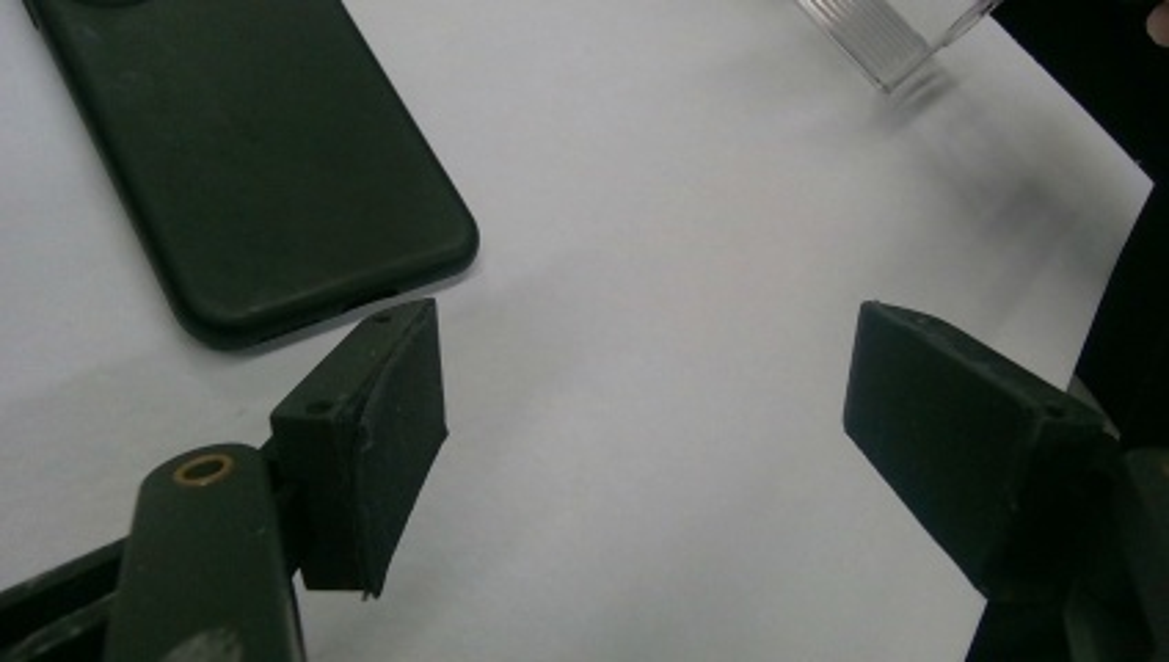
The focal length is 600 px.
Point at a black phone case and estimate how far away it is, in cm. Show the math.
Position in the image: (299, 211)
Edge pixels: (121, 194), (379, 69)
Size in pixels = sqrt((379 - 121)^2 + (194 - 69)^2) = 287 px
Real size: about 7.8 cm
Distance from the camera = focal length * real size / size in pixels = 600 * 7.8 / 287 = 16.3 cm
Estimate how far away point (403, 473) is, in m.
0.081
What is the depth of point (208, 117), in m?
0.152
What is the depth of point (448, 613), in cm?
13.6
